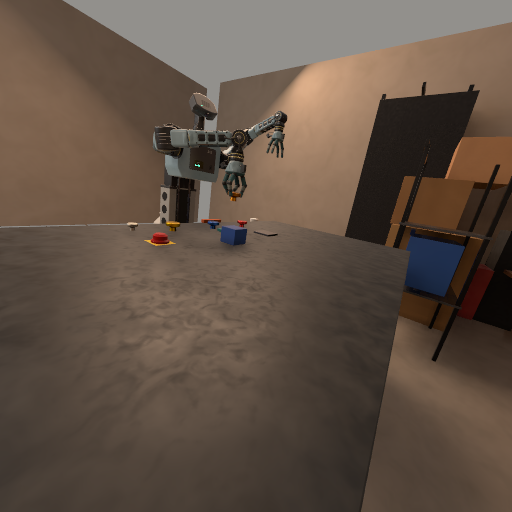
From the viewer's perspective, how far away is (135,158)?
4138 millimetres

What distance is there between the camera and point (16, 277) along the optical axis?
374 mm

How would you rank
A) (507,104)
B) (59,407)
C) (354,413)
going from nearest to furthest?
1. (59,407)
2. (354,413)
3. (507,104)

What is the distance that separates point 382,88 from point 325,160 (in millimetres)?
1095

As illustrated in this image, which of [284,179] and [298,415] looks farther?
[284,179]

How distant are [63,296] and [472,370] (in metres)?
2.253

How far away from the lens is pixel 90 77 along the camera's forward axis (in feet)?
10.935

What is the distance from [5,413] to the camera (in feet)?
0.574

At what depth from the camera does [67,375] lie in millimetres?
214

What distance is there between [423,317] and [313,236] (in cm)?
159.1

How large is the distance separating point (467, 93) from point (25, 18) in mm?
5157

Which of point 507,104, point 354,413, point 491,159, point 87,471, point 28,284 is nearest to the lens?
point 87,471

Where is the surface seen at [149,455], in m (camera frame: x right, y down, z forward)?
(-0.079, 0.147, 0.162)

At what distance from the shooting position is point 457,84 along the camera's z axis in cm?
255.8

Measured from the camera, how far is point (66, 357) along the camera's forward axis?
23.4 centimetres

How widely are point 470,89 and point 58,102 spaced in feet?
16.913

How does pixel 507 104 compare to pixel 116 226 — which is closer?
pixel 116 226

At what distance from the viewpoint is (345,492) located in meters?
0.158

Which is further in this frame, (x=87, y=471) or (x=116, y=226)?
(x=116, y=226)

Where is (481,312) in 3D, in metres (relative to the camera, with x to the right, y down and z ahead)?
(2.342, 0.587, 2.286)

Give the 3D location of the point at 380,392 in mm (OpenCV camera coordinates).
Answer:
(142, 155, 250)

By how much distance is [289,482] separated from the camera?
0.159 metres

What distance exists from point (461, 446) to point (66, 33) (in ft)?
18.481
